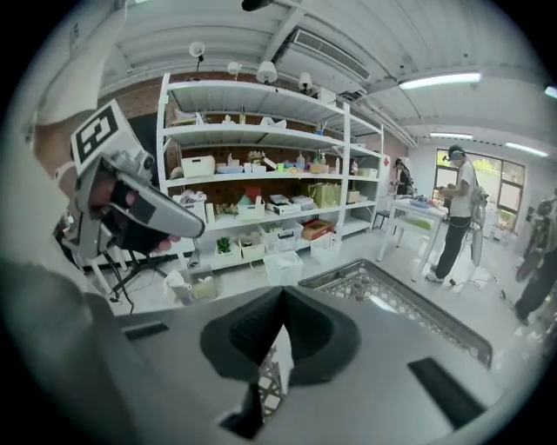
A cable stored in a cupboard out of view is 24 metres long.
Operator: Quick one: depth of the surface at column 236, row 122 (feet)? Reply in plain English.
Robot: 5 ft, roughly.
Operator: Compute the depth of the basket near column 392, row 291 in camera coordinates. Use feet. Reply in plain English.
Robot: 1 ft or so.
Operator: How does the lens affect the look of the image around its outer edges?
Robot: The wide fisheye lens bends the scene and leaves the corners dark.
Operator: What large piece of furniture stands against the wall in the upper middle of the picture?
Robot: A white shelving unit
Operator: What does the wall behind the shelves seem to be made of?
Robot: It seems to be made of reddish-brown brick.
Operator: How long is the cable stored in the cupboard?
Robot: 24 metres
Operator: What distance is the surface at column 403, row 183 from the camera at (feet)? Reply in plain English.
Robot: 8 ft or so.
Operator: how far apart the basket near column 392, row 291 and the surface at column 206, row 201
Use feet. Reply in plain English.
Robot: Just about 6 ft.
